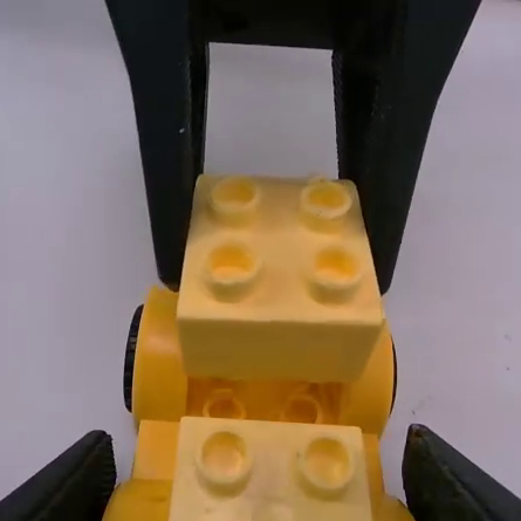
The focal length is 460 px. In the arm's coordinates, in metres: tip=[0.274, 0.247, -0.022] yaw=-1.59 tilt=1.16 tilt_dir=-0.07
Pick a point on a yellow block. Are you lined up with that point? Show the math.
Yellow block: at (281, 301)
Spot straight below the gripper: (256, 454)
Gap right in the image ≈ 0.001 m
Gap up in the image ≈ 0.010 m
Image right, in the arm's axes = (cos(yaw), sin(yaw)) = (cos(-1.59), sin(-1.59)) = (-0.019, -1.000)
Image up, in the arm's axes = (-sin(yaw), cos(yaw)) = (1.000, -0.019)
Move = gap right × image right + gap up × image up = 0.001 × (-0.019, -1.000) + 0.010 × (1.000, -0.019) = (0.010, -0.001) m
Target = tip + move = (0.274, 0.247) + (0.010, -0.001) = (0.284, 0.246) m
Distance to move = √(0.010² + (-0.001)²) = 0.010 m
Lined up (within 0.02 m)? 0.010 < 0.02, so yes
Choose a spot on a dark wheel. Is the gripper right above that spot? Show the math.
Dark wheel: at (130, 374)
Spot straight below the gripper: (256, 454)
Gap right in the image ≈ -0.027 m
Gap up in the image ≈ 0.016 m
Image right, in the arm's axes = (cos(yaw), sin(yaw)) = (cos(-1.59), sin(-1.59)) = (-0.019, -1.000)
Image up, in the arm's axes = (-sin(yaw), cos(yaw)) = (1.000, -0.019)
Move = gap right × image right + gap up × image up = -0.027 × (-0.019, -1.000) + 0.016 × (1.000, -0.019) = (0.017, 0.027) m
Target = tip + move = (0.274, 0.247) + (0.017, 0.027) = (0.291, 0.274) m
Distance to move = √(0.017² + 0.027²) = 0.032 m
Lined up (within 0.02 m)? 0.032 ≥ 0.02, so no
